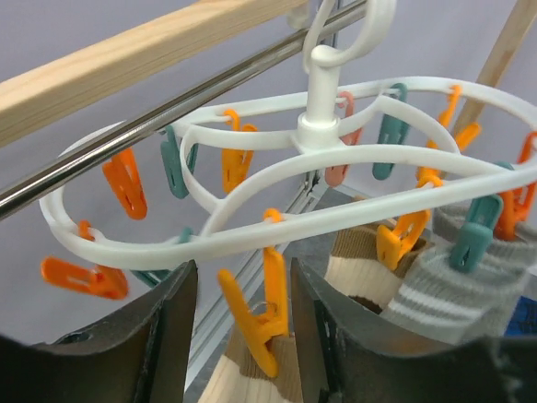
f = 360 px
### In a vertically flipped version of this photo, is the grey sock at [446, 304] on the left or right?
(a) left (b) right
b

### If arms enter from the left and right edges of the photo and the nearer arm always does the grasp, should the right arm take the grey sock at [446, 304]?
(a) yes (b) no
a

